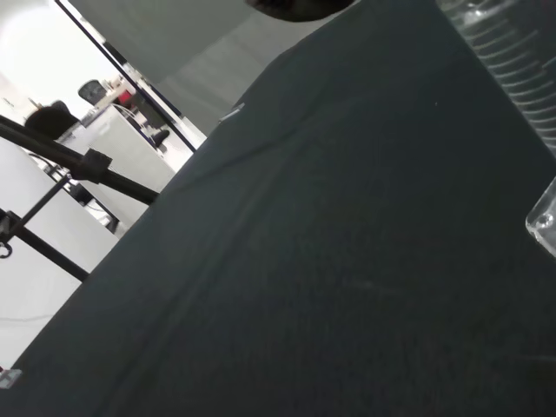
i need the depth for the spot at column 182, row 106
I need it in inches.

97.9 inches.

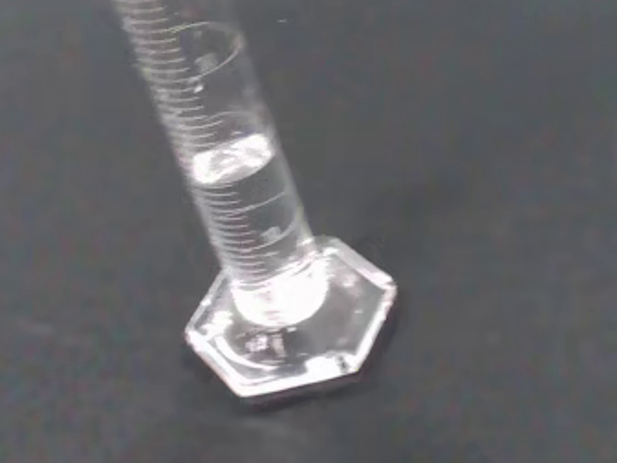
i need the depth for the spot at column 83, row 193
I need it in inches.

16.0 inches.

